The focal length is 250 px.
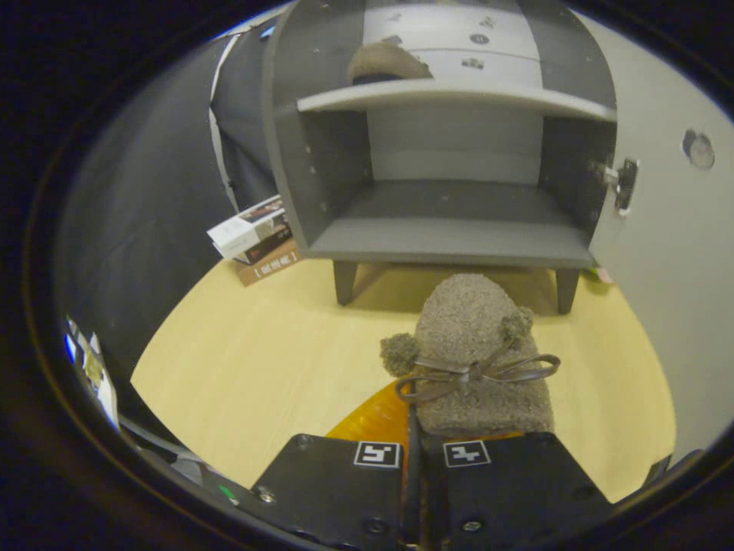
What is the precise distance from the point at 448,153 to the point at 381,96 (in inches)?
10.13

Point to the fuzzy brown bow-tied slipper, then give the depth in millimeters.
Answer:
(476, 351), 116 millimeters

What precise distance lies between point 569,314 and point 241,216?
0.69m

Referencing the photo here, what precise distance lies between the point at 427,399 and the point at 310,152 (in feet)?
1.00

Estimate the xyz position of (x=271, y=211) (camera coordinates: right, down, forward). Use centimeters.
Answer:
(-21.3, -15.5, 49.2)

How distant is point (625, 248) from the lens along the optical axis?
0.13m

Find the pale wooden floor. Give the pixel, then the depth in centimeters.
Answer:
[251, 360], 32.0 centimeters

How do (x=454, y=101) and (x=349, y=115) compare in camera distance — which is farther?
(x=349, y=115)

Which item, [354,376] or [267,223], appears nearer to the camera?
[354,376]

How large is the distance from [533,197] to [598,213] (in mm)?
168

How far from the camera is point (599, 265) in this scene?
7.27 inches

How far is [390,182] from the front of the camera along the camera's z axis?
0.46 m

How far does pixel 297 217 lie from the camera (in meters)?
0.28

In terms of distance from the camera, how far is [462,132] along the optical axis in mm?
352

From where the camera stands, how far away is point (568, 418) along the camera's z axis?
0.15 meters

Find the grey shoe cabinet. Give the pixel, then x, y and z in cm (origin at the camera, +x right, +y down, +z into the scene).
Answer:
(449, 229), at (10.3, -6.7, 29.3)

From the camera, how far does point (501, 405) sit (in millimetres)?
84

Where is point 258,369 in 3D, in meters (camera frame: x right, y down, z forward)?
(-0.165, 0.150, 0.306)

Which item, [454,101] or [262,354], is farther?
[262,354]

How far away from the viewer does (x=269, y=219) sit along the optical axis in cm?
46.1
